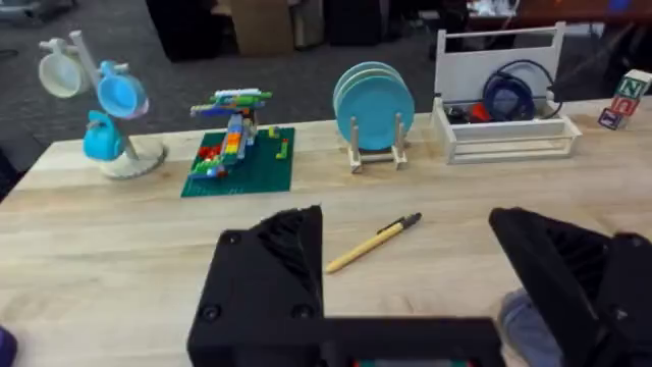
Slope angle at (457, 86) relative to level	75°
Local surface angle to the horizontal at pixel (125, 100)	79°
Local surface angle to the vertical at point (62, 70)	8°
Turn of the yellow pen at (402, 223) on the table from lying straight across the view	35°
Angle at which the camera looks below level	42°
